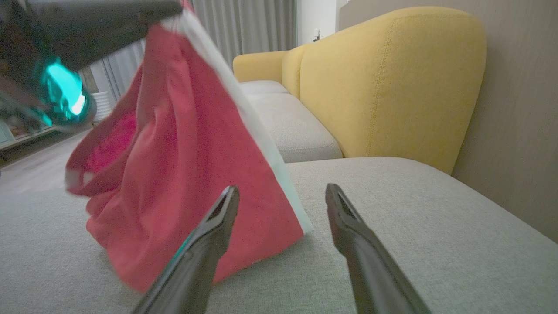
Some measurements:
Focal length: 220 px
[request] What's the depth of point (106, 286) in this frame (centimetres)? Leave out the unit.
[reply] 20.5
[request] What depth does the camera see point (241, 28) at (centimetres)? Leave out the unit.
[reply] 309.3
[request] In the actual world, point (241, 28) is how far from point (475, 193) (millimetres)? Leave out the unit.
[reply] 3603
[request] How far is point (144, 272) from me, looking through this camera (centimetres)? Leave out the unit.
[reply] 18.5
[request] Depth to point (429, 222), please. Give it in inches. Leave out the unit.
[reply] 10.8
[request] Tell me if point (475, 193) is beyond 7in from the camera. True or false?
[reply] true
